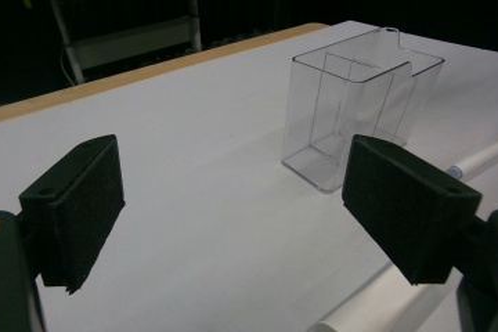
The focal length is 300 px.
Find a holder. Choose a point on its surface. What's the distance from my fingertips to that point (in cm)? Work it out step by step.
Where the fingertips would meet: at (226, 153), depth ≈ 10.8 cm
Holder: at (357, 104), depth ≈ 20.5 cm
Forward = object depth - fingertip depth = 20.5 - 10.8 = 9.7 cm
Right of the fingertips ≈ 9.4 cm
Down from the fingertips ≈ -3.8 cm
Total distance = √(forward² + right² + down²) = √(9.7² + 9.4² + (-3.8)²) = 14.0 cm
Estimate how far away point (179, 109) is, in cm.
39.2
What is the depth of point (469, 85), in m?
0.40
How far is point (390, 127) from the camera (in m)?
0.26
